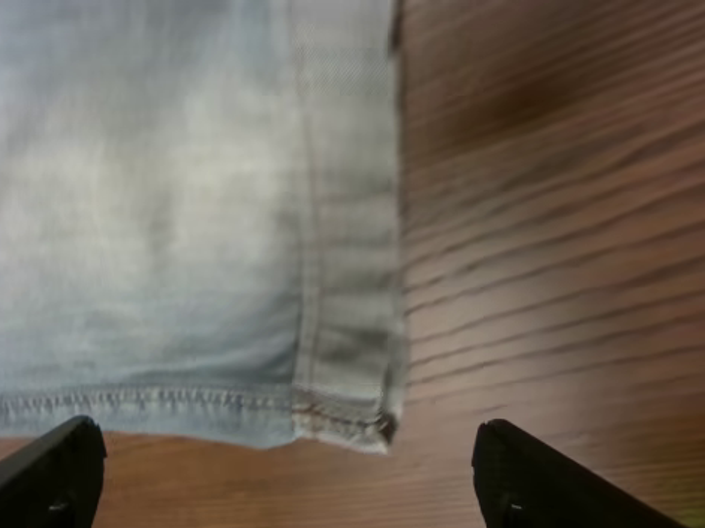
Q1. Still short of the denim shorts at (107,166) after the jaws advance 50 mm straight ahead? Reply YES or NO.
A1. YES

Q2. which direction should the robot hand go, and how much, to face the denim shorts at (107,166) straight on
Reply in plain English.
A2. 66 mm to the left and 31 mm up to line up with the denim shorts at (107,166).

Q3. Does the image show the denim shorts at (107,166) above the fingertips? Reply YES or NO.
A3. YES.

